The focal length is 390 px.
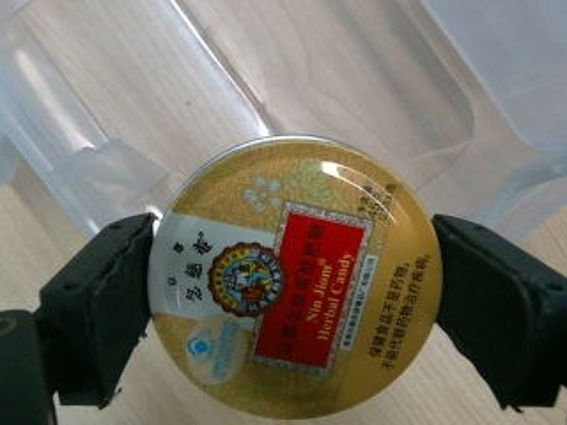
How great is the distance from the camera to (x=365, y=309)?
8.8 centimetres

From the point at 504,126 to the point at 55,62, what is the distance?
10.00 inches

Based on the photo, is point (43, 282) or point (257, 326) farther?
point (43, 282)

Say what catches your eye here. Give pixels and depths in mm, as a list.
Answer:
- round gold candy tin (291, 275): 85 mm

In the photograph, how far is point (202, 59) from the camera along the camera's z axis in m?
0.209

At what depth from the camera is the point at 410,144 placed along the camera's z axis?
22.2 centimetres

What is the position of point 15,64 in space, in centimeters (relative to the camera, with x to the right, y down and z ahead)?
(-14.6, -8.1, 19.8)

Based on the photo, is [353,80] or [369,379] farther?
[353,80]

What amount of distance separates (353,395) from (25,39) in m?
0.235

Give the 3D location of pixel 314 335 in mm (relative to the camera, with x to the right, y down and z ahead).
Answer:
(7, 28, 88)

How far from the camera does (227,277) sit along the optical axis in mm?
85

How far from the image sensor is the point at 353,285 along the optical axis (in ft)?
0.284

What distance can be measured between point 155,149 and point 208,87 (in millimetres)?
45

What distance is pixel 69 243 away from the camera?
20.2cm

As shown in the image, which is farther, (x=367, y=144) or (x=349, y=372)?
(x=367, y=144)

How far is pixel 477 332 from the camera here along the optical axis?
0.081 m

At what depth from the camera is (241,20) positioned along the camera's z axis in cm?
21.2
